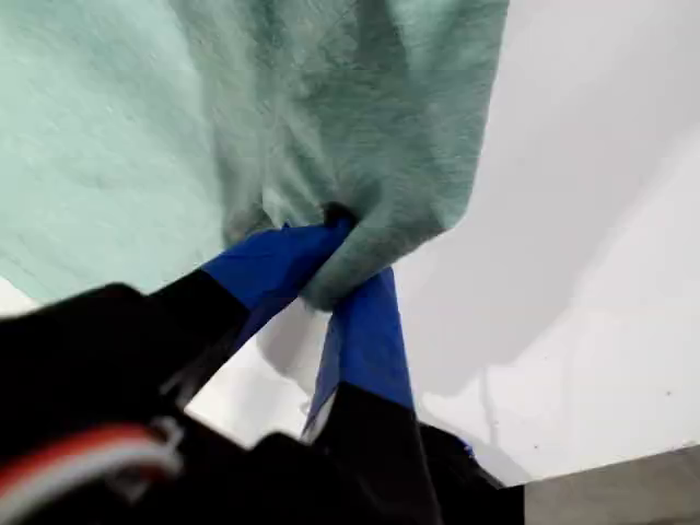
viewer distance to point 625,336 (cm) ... 25
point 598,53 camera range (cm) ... 17
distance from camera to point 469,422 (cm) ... 33
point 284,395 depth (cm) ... 35
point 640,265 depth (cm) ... 23
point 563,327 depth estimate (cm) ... 26
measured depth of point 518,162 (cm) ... 21
